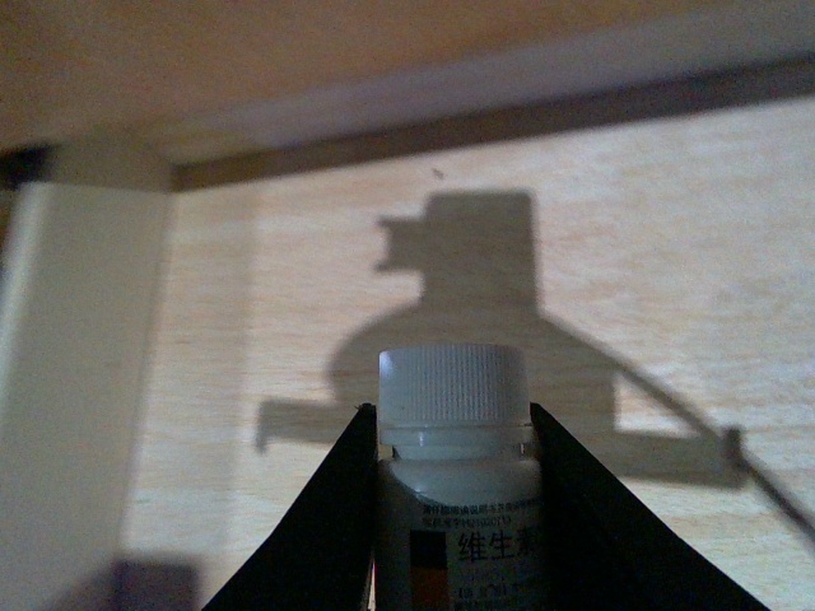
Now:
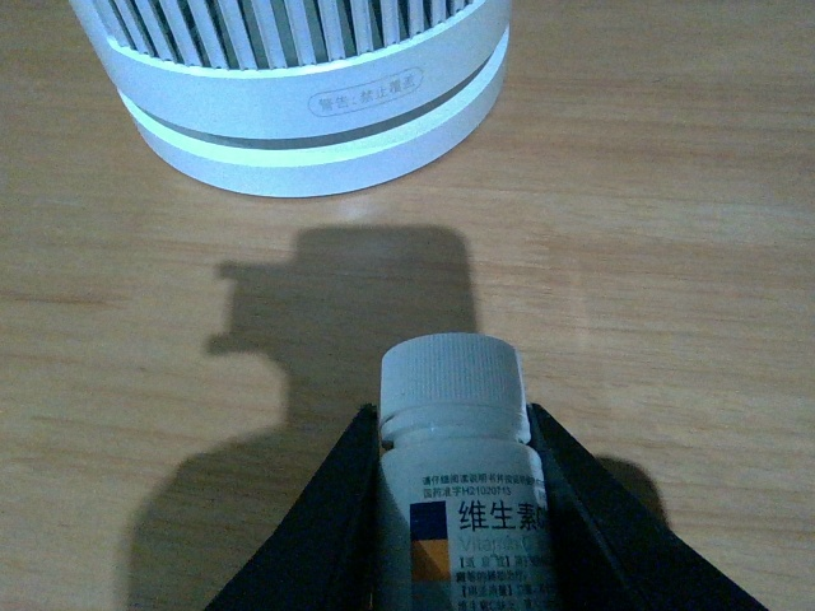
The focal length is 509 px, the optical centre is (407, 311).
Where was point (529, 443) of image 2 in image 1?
on the gripper
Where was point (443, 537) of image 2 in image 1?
moved
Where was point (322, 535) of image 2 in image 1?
on the gripper
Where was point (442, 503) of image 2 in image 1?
moved
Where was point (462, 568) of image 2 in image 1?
moved
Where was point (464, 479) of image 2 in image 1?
moved
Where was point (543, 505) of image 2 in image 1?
on the gripper
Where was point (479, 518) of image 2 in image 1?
moved
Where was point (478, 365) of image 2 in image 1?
moved
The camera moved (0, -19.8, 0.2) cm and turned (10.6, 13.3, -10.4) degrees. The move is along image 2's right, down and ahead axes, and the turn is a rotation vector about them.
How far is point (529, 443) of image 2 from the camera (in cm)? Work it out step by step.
Same point in image 1: it moves with the camera, so can't triangulate
Estimated depth ≈ 9.2 cm
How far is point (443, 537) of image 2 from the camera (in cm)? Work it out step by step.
Same point in image 1: it moved, so can't triangulate
Estimated depth ≈ 7.4 cm
